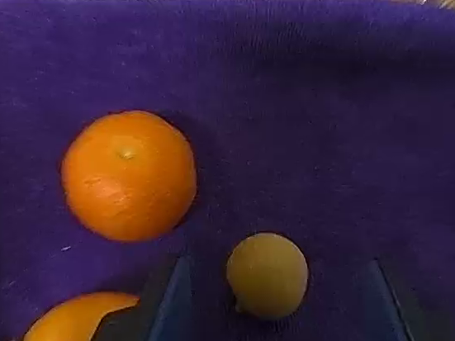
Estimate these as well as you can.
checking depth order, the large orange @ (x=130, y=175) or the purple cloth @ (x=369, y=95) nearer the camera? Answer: large orange
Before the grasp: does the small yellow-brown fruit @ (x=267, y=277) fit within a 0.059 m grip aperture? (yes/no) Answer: Yes.
